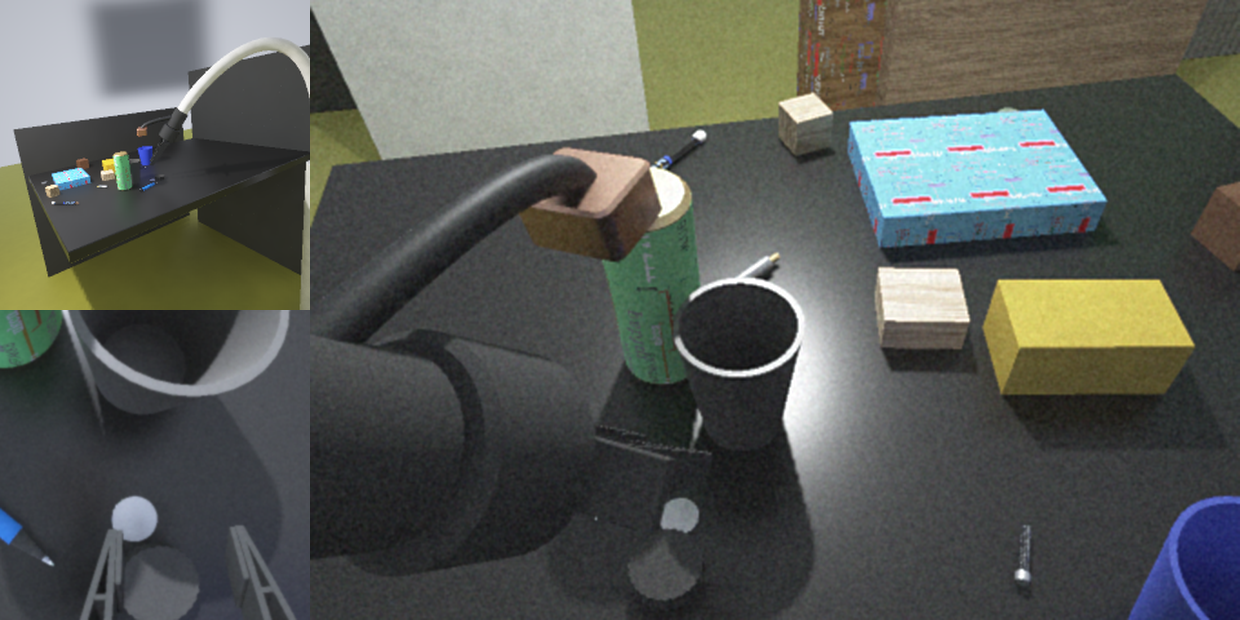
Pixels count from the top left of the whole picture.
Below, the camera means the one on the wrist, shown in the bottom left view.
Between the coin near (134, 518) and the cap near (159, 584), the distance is 3 centimetres.
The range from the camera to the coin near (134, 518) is 18 centimetres.
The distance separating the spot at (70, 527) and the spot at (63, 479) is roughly 2 centimetres.
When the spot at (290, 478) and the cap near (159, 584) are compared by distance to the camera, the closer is the cap near (159, 584).
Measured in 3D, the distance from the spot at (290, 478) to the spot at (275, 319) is 11 centimetres.
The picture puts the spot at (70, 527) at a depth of 18 centimetres.
